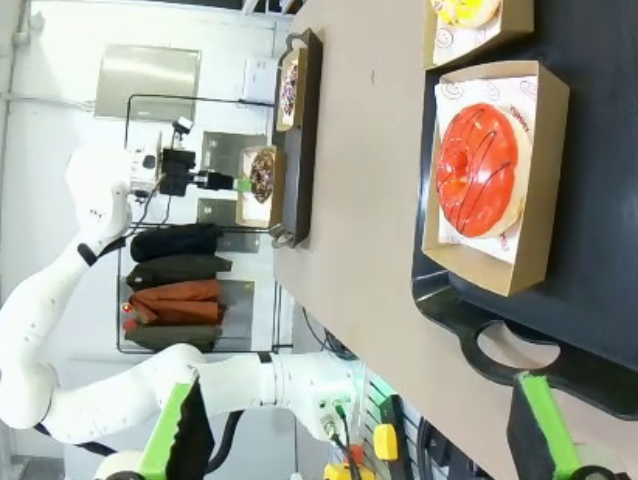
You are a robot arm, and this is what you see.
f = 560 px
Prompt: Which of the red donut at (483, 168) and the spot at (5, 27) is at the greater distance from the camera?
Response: The spot at (5, 27) is deeper.

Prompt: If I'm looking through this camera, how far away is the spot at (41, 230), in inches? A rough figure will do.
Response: Roughly 165in.

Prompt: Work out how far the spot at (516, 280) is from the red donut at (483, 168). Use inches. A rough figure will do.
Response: Around 3in.

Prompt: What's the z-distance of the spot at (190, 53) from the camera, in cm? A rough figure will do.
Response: About 439cm.

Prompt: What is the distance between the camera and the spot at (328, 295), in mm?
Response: Close to 837mm.

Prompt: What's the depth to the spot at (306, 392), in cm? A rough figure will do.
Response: 109cm or so.

